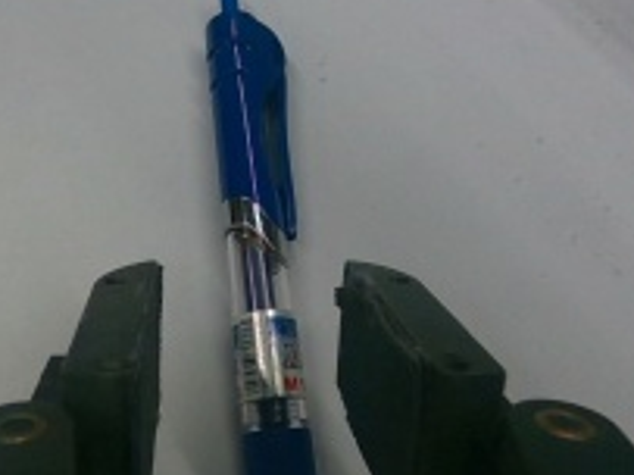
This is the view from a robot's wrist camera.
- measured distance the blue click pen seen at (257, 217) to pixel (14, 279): 4.9 cm
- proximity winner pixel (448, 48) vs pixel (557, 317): pixel (557, 317)
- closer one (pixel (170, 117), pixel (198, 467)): pixel (198, 467)
